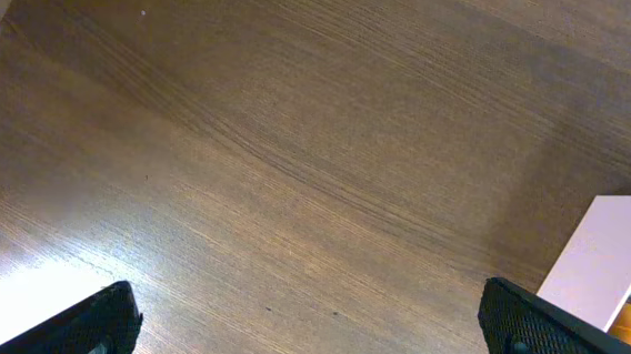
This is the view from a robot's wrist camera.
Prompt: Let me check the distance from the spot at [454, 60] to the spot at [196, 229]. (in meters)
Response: 0.354 meters

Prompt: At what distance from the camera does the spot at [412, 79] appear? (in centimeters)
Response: 41.0 centimeters

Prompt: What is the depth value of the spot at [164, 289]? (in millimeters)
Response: 416 millimeters

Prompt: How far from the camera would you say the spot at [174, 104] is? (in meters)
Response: 0.429 meters

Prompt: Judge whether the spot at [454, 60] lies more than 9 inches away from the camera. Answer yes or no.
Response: yes

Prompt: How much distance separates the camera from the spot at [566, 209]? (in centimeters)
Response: 38.9 centimeters

